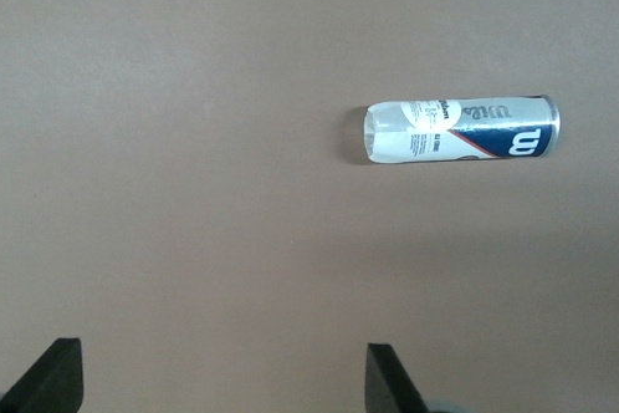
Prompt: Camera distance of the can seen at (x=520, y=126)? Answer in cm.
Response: About 55.6 cm from the camera.

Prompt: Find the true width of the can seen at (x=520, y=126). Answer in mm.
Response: 71 mm or so.

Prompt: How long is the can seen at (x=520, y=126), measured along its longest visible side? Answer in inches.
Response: 8.7 in.

